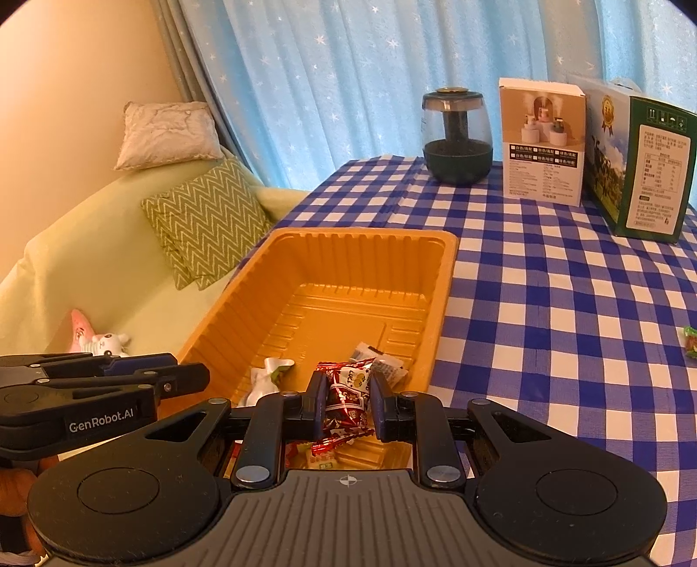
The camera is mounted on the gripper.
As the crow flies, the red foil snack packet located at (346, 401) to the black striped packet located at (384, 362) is 14cm.
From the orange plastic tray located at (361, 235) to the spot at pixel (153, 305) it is 105cm.
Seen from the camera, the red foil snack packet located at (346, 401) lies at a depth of 13cm.
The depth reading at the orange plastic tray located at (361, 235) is 34cm.
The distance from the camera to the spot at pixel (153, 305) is 107cm.
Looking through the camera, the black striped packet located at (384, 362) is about 27cm away.
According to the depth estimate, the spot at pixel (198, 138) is 107cm from the camera.
